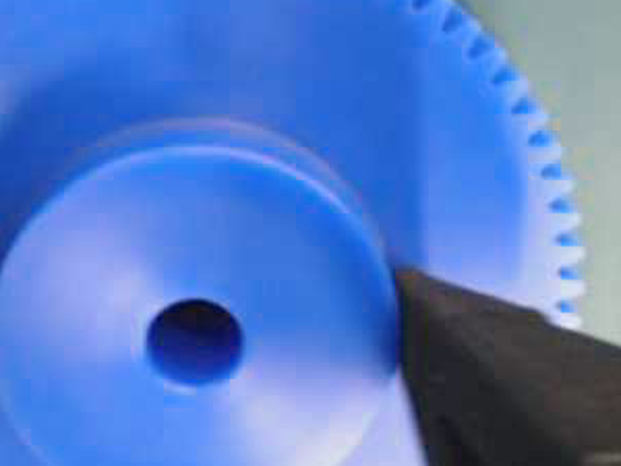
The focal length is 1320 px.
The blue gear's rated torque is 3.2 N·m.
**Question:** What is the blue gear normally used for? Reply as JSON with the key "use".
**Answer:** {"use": "transmitting rotation between moving parts"}

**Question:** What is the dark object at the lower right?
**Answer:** Probably a gripper finger

**Question:** How far off is the small gear seen at x=191, y=435 from whoever took this picture? Reply in plain English.
**Answer:** The distance between the camera and the small gear seen at x=191, y=435 comes out to 0.168 meters.

**Question:** I want to know how far the point at x=483, y=413 is from the small gear seen at x=191, y=435. Reply in plain English.
**Answer:** A string stretched from the point at x=483, y=413 to the small gear seen at x=191, y=435 would measure 0.050 meters.

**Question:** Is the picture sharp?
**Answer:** No, the picture is rather blurry and low in detail.

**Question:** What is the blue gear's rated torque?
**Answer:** The blue gear's rated torque is 3.2 N·m.

